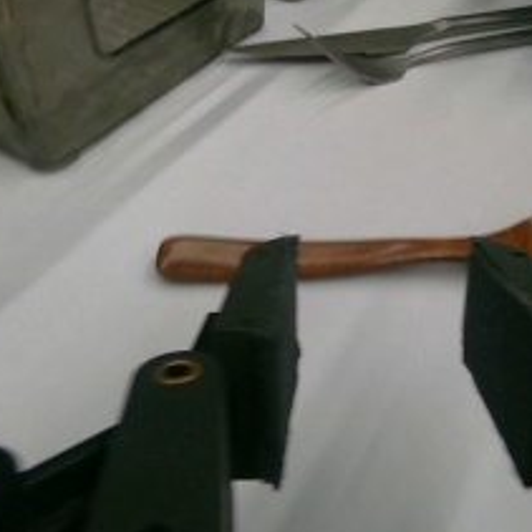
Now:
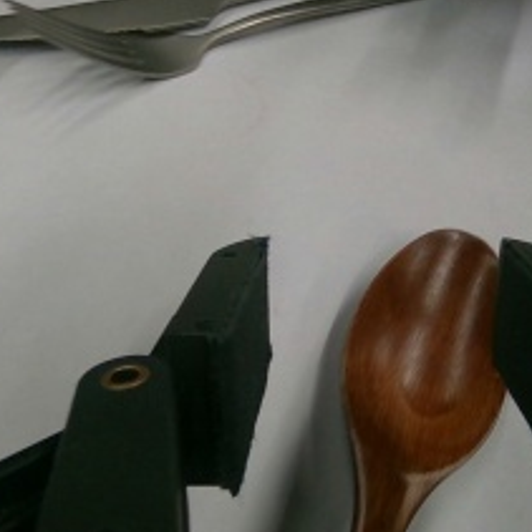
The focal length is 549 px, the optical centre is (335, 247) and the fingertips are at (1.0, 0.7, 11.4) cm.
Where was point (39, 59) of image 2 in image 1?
[299, 68]
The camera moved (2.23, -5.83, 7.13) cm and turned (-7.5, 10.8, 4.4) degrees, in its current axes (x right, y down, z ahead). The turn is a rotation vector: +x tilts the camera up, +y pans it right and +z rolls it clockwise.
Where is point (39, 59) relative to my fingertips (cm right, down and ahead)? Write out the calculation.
In image 1: (299, 68)
Lens distortion: small
Without the rotation = (299, 68) rotated by (7.5, -10.8, -4.4) degrees = (169, -16)
Parallax in x = 169 - 39 = 130 px
Pixels from centre = 169 - 335 = -166 px
Depth = (focal length * move right - pixels from centre * move ahead) / parallax = (549 * 2.23 - (-166) * 7.13) / 130 = (1224.27 - (-1183.58)) / 130 = 2407.85 / 130 = 18.5 cm
Right of the camera = (x - centre x) * depth / focal length = (39 - 335) * 18.5 / 549 = -10.0 cm
Down from the camera = (y - centre y) * depth / focal length = (59 - 247) * 18.5 / 549 = -6.3 cm
From the fingertips = (right, down, depth) - fingertips = (-10.0, -6.3, 18.5) - (1.0, 0.7, 11.4) = (-11.0, -7.0, 7.1) cm
If I closed now, would that point be between the fingertips? no
